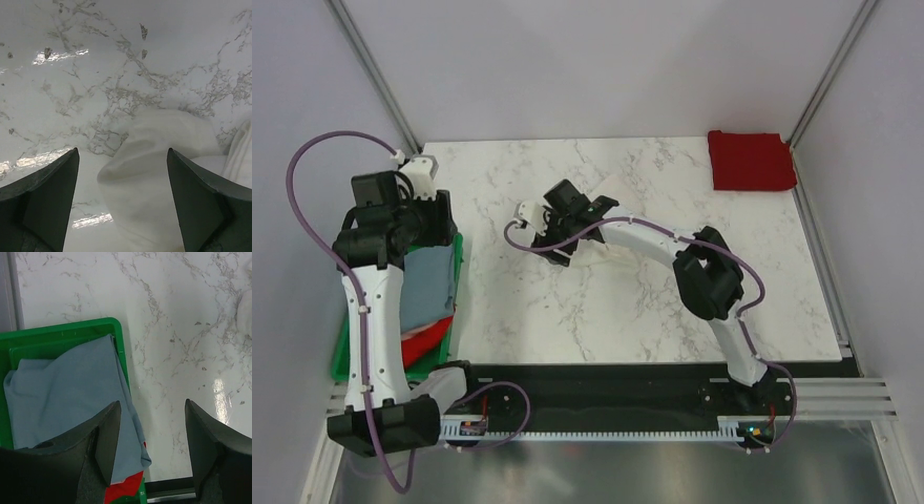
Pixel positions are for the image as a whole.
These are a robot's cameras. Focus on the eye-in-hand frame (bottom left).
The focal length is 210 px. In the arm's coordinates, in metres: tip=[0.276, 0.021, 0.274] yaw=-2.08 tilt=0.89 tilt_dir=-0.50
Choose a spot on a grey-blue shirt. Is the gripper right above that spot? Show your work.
Grey-blue shirt: at (62, 394)
Going straight down, the gripper lands at: (154, 389)
Offset right in the picture ~ -0.152 m
Offset up in the picture ~ -0.003 m
Picture right, in the arm's axes = (cos(yaw), sin(yaw)) = (cos(-2.08), sin(-2.08)) = (-0.487, -0.873)
Picture up, in the arm's axes = (-sin(yaw), cos(yaw)) = (0.873, -0.487)
Move = offset right * picture right + offset up * picture up = -0.152 * (-0.487, -0.873) + (-0.003) * (0.873, -0.487) = (0.071, 0.134) m
Target = tip + move = (0.276, 0.021) + (0.071, 0.134) = (0.347, 0.155) m
Length of the move = sqrt(0.071**2 + 0.134**2) = 0.152 m
Lined up (within 0.02 m)? 0.152 >= 0.02, so no
